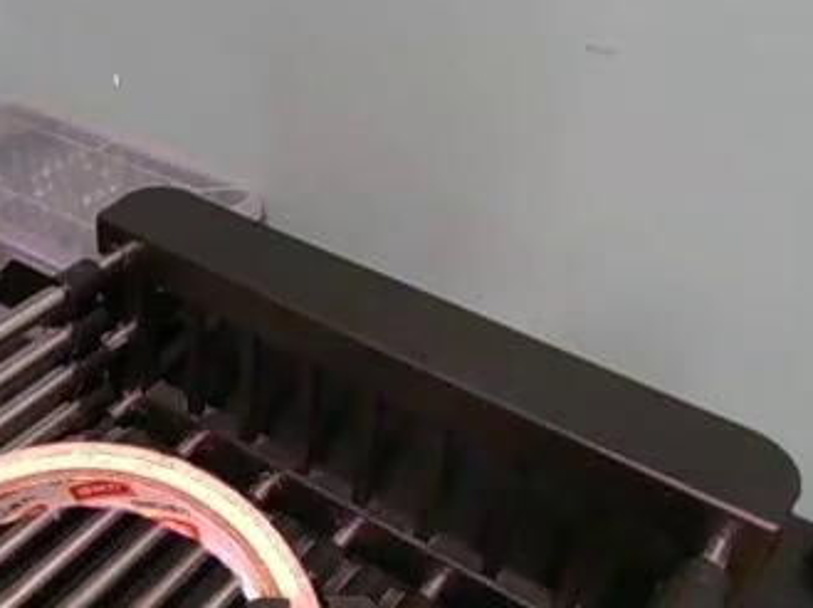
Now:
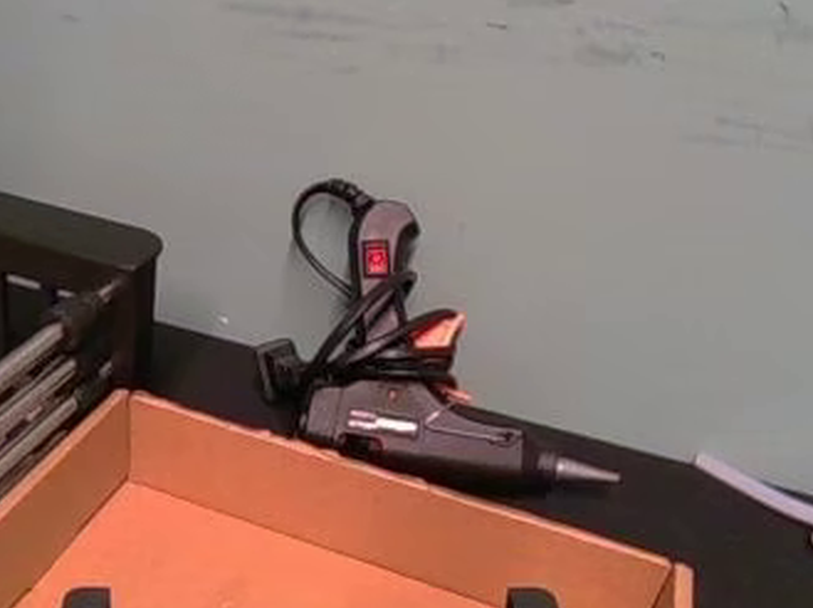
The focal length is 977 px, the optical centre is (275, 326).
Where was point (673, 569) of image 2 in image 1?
out of view
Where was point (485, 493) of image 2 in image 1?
out of view
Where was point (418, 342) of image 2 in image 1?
out of view
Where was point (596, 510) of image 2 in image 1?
out of view
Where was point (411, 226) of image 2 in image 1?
out of view
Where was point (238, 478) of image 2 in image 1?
out of view
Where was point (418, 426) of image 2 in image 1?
out of view
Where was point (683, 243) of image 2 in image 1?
out of view
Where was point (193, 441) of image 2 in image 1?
out of view
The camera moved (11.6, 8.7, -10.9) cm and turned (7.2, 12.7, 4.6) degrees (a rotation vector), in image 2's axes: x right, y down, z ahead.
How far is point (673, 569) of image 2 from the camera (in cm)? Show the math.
In image 1: out of view, so can't triangulate
Estimated depth ≈ 29.8 cm
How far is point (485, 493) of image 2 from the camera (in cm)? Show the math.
In image 1: out of view, so can't triangulate
Estimated depth ≈ 38.5 cm
